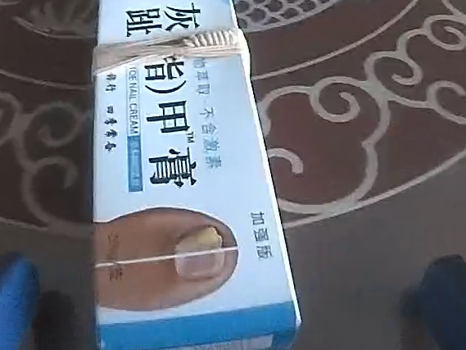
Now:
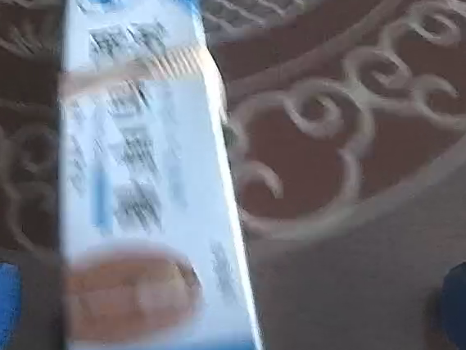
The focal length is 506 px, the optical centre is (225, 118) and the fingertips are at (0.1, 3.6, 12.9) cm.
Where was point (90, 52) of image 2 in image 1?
[126, 30]
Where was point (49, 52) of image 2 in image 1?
[72, 33]
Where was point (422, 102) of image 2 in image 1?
[436, 103]
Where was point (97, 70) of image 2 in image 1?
[134, 46]
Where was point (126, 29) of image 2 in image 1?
[162, 11]
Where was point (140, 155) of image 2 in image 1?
[178, 127]
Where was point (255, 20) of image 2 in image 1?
[278, 19]
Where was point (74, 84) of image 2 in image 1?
[110, 58]
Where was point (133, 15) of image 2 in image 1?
out of view
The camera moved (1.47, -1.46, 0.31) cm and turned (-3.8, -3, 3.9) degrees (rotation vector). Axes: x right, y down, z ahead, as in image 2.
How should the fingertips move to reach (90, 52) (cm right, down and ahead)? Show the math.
Match in image 1: (126, 30)
Lens distortion: small
Without the rotation = (126, 30) rotated by (3.8, 3, -3.9) degrees = (145, 2)
Shift in x = 145 - 90 = 55 px
Pixels from centre = 145 - 225 = -80 px
Depth = (focal length * move right - pixels from centre * move ahead) / shift = (506 * 1.47 - (-80) * 0.31) / 55 = (743.82 - (-24.8)) / 55 = 768.62 / 55 = 14.0 cm
Right of the camera = (x - centre x) * depth / focal length = (90 - 225) * 14.0 / 506 = -3.7 cm
Down from the camera = (y - centre y) * depth / focal length = (52 - 118) * 14.0 / 506 = -1.8 cm
From the fingertips = (right, down, depth) - fingertips = (-3.7, -1.8, 14.0) - (0.1, 3.6, 12.9) = (-3.8, -5.4, 1.1) cm
If I closed now, would that point be between the fingertips? no
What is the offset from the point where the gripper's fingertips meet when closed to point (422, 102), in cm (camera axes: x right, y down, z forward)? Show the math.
Match in image 1: (436, 103)
Lens distortion: noticeable, but triangulation still works here
Without the rotation = (436, 103) rotated by (3.8, 3, -3.9) degrees = (466, 53)
Shift in y = 53 - 102 = -49 px
Pixels from centre = 53 - 118 = -65 px
Depth = (focal length * move down - pixels from centre * move ahead) / shift = (506 * (-1.46) - (-65) * 0.31) / (-49) = (-738.76 - (-20.15)) / (-49) = -718.61 / (-49) = 14.7 cm
Right of the camera ≈ 6.1 cm
Down from the camera ≈ -0.5 cm
From the fingertips = (right, down, depth) - fingertips = (6.1, -0.5, 14.7) - (0.1, 3.6, 12.9) = (6.0, -4.1, 1.8) cm
If I closed now, would that point be between the fingertips? no
